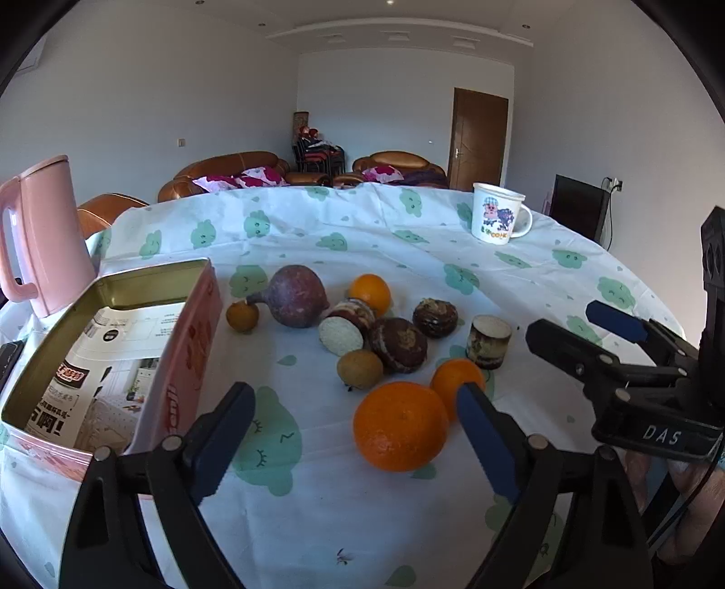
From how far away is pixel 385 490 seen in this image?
4.53 inches

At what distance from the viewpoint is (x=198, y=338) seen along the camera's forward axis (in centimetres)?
17.1

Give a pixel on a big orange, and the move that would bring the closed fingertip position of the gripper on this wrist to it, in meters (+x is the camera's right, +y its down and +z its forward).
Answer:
(401, 426), offset (0.021, 0.016, -0.017)

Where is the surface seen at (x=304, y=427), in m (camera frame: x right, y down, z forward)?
(-0.029, 0.067, 0.145)

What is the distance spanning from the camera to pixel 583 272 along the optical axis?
322 millimetres

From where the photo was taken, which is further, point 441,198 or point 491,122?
point 491,122

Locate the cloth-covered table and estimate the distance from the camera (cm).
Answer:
(408,253), 34.9 cm

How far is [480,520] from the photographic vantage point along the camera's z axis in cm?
9.6

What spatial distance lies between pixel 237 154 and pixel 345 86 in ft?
7.42

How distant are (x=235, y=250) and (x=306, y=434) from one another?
301 millimetres

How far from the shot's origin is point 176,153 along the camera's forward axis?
6.676 feet

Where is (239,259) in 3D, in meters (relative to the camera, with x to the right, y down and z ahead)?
(-0.147, -0.064, 0.331)

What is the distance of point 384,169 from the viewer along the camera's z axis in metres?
3.36

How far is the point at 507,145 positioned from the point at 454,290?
14.910ft

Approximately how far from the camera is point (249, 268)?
0.30 metres

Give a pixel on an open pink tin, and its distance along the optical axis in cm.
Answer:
(181, 344), 14.2 cm

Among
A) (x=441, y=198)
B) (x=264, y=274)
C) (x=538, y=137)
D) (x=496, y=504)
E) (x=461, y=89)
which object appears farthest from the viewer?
(x=461, y=89)

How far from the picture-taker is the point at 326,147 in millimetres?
3616

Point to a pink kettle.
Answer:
(41, 235)

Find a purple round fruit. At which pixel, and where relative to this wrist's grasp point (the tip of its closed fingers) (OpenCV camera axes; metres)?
(299, 296), offset (-0.039, -0.044, 0.065)

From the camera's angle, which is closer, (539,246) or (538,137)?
(539,246)

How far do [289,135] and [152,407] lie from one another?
4804mm
